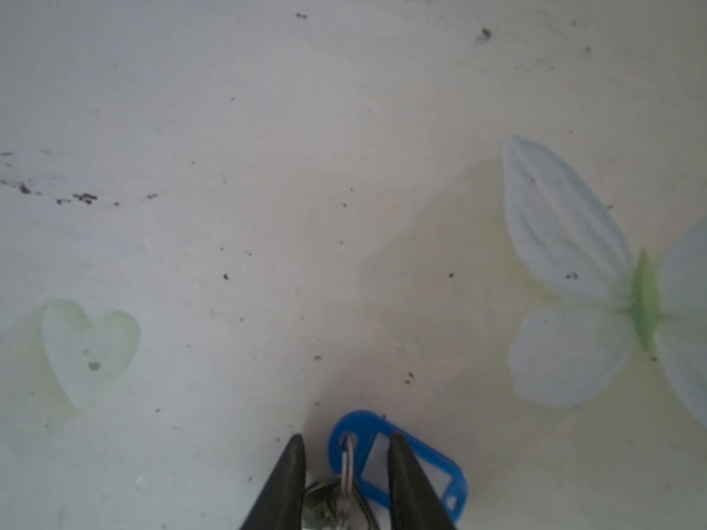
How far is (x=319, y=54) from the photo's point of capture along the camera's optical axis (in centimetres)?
11.0

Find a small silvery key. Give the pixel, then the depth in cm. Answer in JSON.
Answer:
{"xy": [320, 500], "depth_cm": 9.1}

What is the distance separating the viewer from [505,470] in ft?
0.329

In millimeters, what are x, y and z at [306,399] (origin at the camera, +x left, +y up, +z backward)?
(16, -43, -100)

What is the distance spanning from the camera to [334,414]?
3.91 inches

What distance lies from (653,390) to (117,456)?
0.609ft

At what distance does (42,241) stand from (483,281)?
0.505ft

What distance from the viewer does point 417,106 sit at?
110 millimetres

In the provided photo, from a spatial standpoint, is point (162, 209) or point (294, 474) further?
point (162, 209)

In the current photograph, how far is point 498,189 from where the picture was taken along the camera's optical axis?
4.26 inches

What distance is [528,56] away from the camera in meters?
0.113

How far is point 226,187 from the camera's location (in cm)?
10.5

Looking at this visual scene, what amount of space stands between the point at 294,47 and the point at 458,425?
0.451 ft

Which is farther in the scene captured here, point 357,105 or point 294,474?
point 357,105

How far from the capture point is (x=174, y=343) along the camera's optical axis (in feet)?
0.326

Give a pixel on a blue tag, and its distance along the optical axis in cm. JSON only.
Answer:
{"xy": [359, 420], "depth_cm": 9.8}

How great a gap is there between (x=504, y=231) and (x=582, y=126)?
0.151 ft

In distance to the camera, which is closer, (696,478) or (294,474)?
(294,474)

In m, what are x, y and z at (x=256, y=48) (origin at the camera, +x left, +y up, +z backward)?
(0.035, 0.072, -0.110)
